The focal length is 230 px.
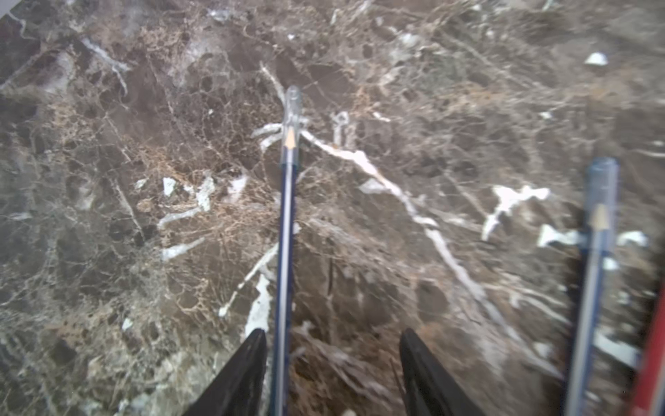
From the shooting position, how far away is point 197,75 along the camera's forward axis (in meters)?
0.150

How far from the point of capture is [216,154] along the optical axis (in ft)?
0.444

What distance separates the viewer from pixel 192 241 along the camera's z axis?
0.405 ft

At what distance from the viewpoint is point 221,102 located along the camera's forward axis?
14.4 centimetres

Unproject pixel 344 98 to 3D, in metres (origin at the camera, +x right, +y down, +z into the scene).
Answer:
(0.009, -0.062, 0.141)

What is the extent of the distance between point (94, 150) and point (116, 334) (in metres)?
0.101

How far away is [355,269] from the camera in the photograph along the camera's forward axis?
11.6cm

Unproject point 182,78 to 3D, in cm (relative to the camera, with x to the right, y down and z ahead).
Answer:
(-9.5, -7.9, 15.0)

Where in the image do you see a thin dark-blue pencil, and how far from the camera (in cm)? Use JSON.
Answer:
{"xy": [286, 233], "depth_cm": 12.0}

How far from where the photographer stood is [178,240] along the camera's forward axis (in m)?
0.124

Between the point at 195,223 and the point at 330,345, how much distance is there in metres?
0.091

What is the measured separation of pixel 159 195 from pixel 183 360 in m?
0.081

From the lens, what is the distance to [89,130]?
0.143 m

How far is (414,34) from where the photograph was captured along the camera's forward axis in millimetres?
151

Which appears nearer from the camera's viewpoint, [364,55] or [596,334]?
[596,334]

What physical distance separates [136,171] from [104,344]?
0.085m

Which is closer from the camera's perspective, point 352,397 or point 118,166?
point 352,397
